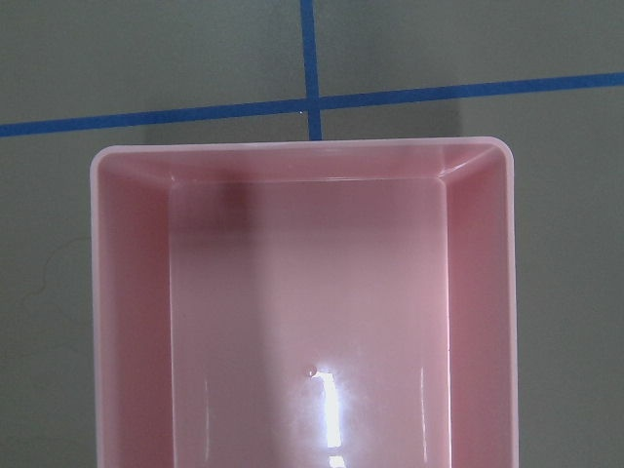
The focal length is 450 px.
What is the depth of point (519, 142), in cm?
36.0
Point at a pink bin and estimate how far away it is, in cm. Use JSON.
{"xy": [304, 301], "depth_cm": 36.2}
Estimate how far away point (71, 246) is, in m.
0.371
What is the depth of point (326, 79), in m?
0.364
